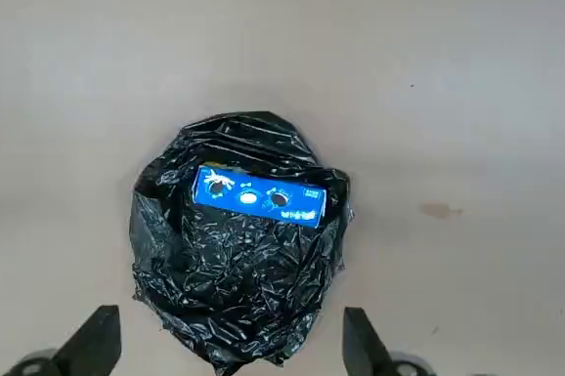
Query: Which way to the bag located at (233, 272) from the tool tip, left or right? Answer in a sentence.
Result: For alignment with the bag located at (233, 272), the direction of travel is left.
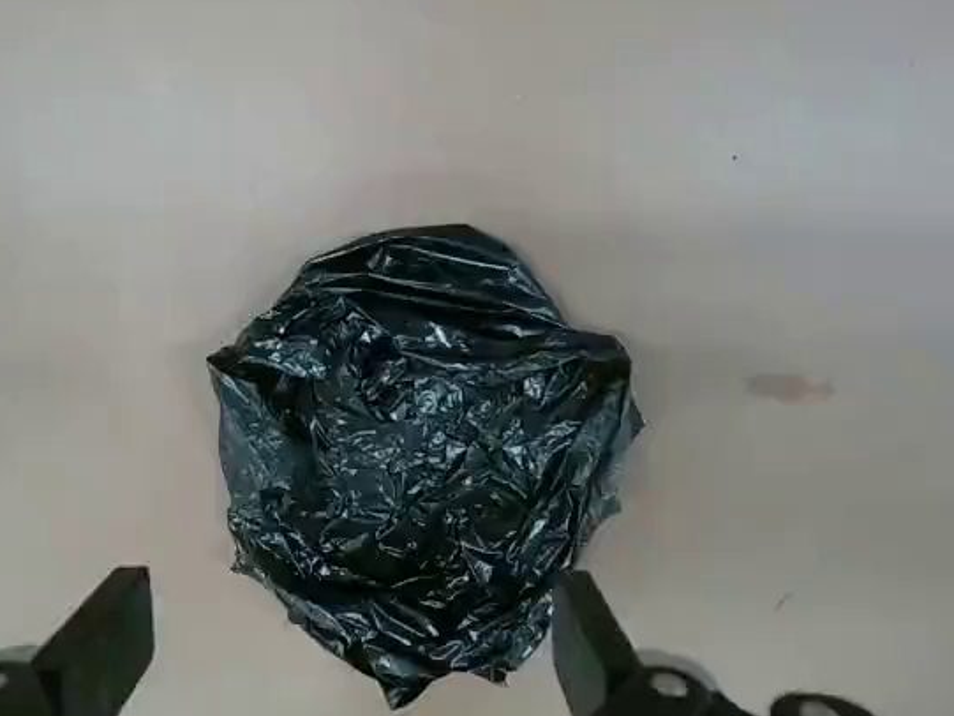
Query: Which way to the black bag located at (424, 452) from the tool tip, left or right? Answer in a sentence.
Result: For alignment with the black bag located at (424, 452), the direction of travel is right.
